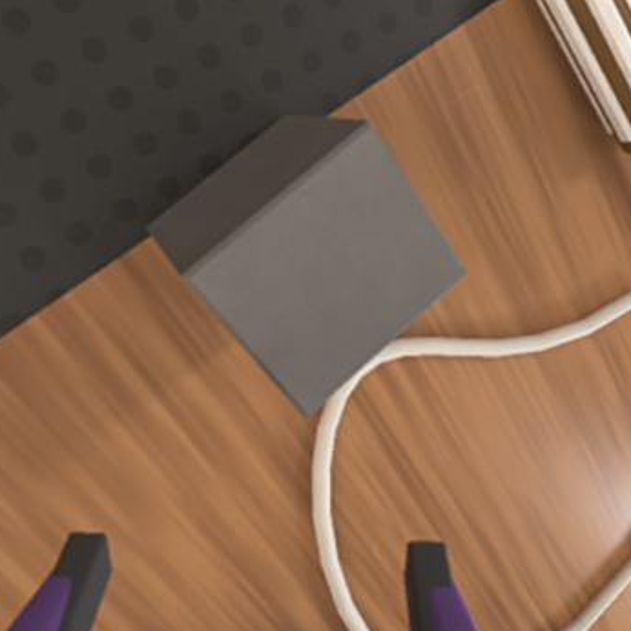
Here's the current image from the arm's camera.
The block seen at (310, 252) closer than 0.09 m to the fingertips?
Answer:
Yes
The screwdriver seen at (615, 53) closer than 0.4 m to the fingertips?
Answer:
Yes
The surface at (608, 26) closer than 0.08 m to the fingertips?
Answer:
No
The surface at (188, 150) closer than 0.2 m to the fingertips?
Answer:
Yes
